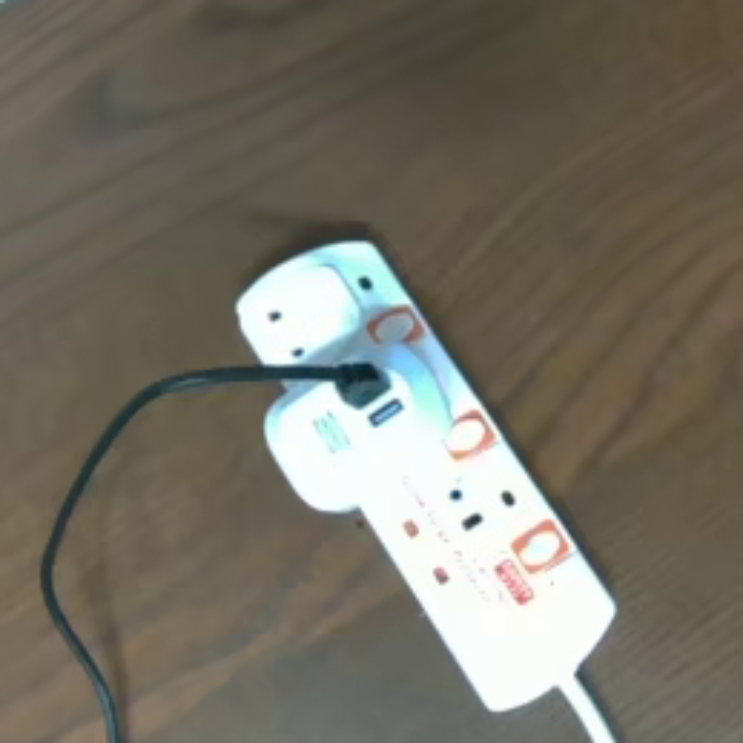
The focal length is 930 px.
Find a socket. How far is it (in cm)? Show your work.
Pixel: (397, 451)
Edges: (269, 271), (553, 688)
Apparent span = √((553 − 269)² + (688 − 271)²) = 505 px
True span ≈ 20.8 cm
Depth = focal length × true span ÷ apparent span = 930 × 20.8 ÷ 505 = 38.3 cm
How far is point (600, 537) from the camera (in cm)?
39.5
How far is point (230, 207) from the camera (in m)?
0.44
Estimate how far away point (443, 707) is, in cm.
39.5
